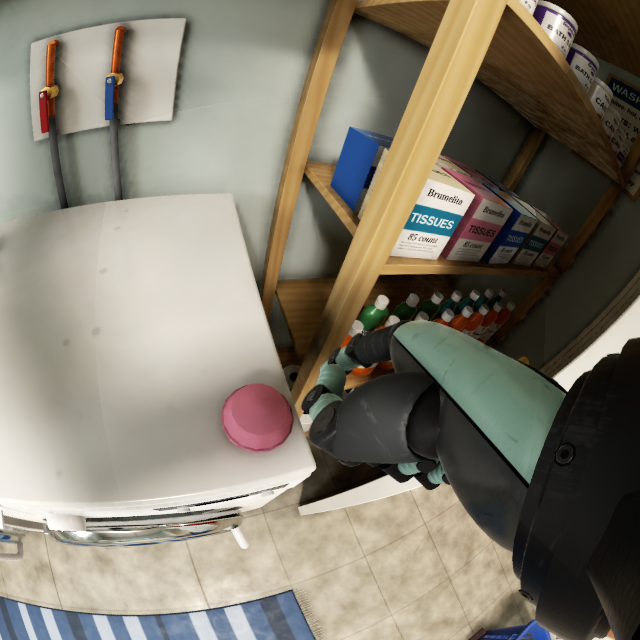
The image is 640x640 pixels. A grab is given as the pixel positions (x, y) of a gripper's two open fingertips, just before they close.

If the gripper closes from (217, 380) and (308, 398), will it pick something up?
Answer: No

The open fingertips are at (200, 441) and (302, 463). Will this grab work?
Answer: No

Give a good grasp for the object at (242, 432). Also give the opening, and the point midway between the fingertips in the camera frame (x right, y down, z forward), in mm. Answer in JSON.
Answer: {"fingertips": [[209, 410], [303, 432]], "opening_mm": 87, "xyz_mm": [-57, 92, 240]}

